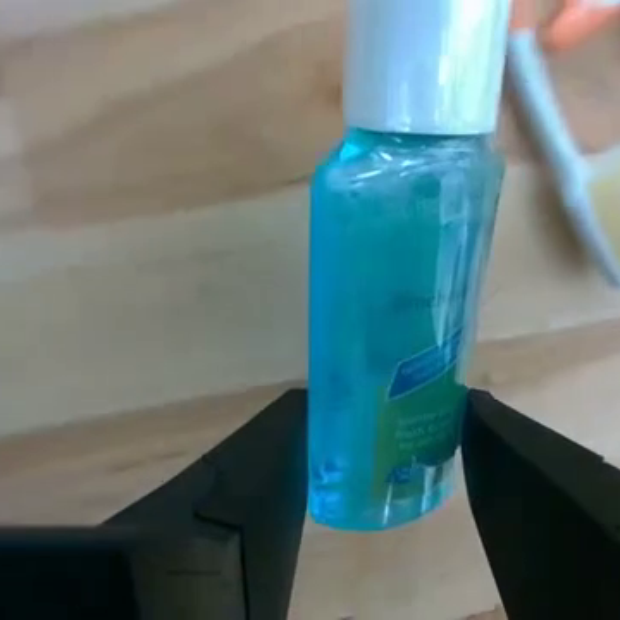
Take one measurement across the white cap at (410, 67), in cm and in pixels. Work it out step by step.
Real span ~ 2.3 cm
Edges: (347, 67), (503, 67)
Span in the image = 503 - 347 = 156 px
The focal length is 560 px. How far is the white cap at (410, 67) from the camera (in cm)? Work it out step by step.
Depth = focal length * real span / span in the image = 560 * 2.3 / 156 = 8.3 cm
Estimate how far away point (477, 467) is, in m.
0.094
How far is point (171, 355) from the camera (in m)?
0.128
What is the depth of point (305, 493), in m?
0.097
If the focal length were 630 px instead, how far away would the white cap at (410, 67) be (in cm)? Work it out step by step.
Depth = focal length * real span / span in the image = 630 * 2.3 / 156 = 9.3 cm
